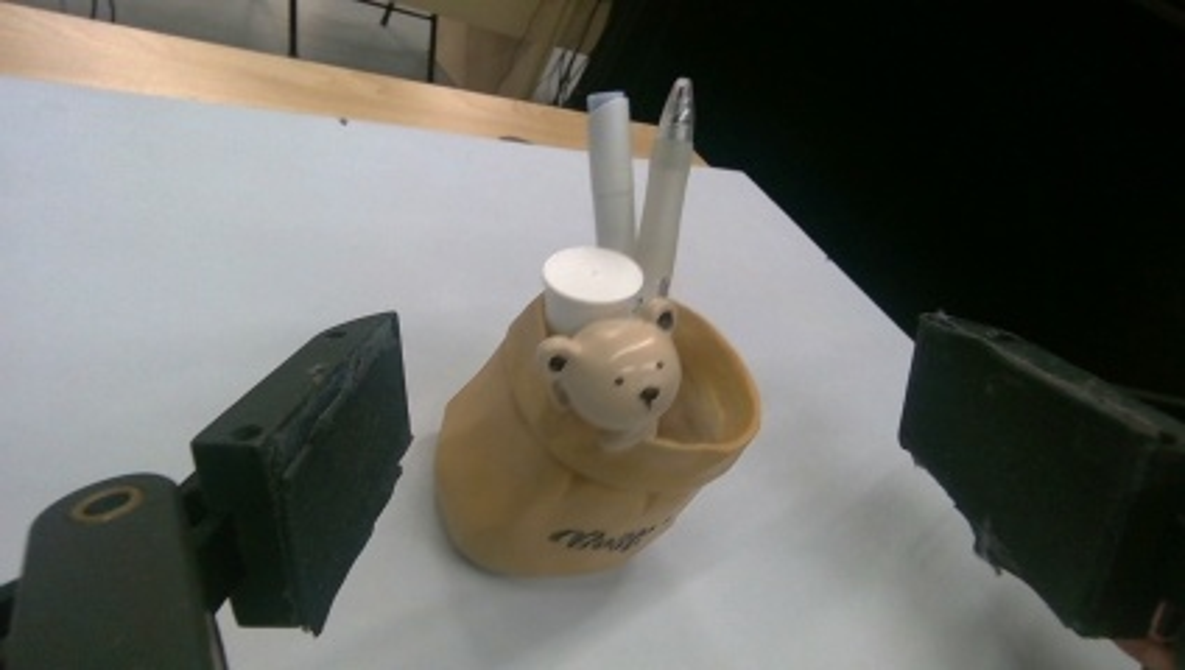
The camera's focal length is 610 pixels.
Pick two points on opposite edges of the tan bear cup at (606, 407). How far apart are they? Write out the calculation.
Physical size ~ 10.7 cm
Endpoints: (461, 553), (698, 316)
Apparent size = sqrt((698 - 461)**2 + (553 - 316)**2) = 335 px
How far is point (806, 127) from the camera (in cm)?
119.9
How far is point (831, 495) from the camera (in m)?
0.303
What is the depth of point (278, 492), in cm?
6.2
